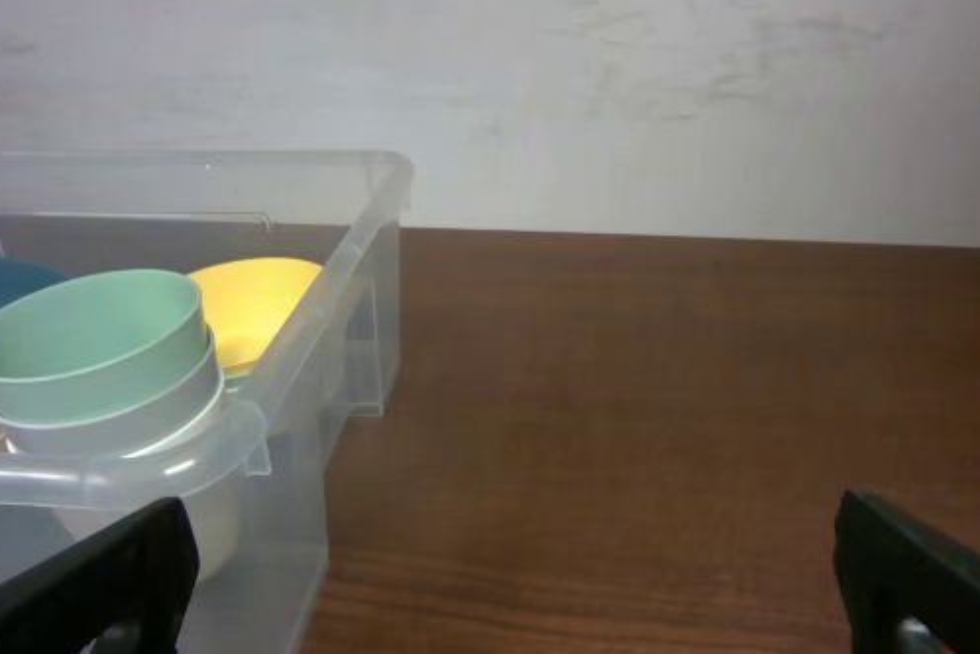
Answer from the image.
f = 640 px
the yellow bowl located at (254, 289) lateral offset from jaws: left 155 mm
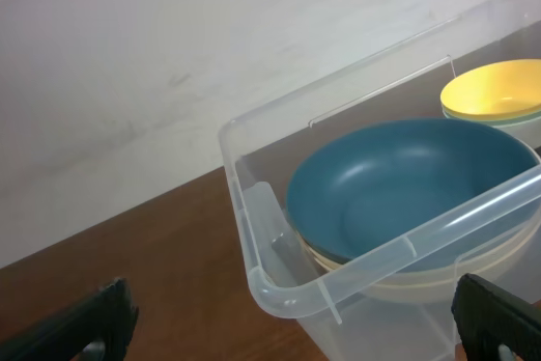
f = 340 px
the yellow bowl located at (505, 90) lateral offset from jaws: right 248 mm
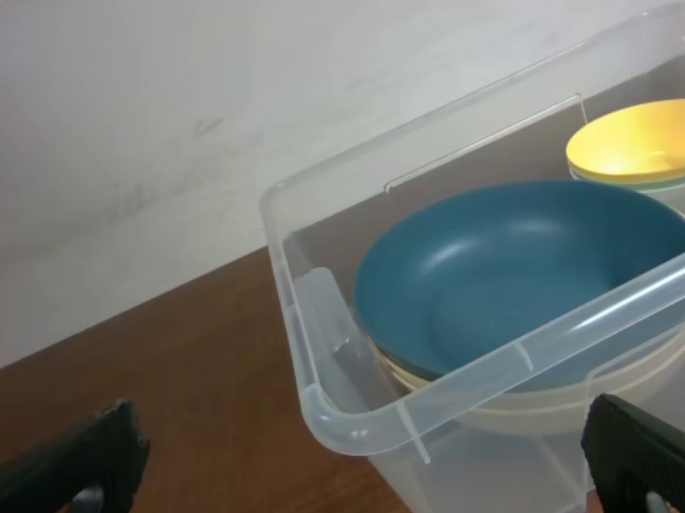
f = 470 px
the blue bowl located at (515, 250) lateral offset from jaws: right 114 mm
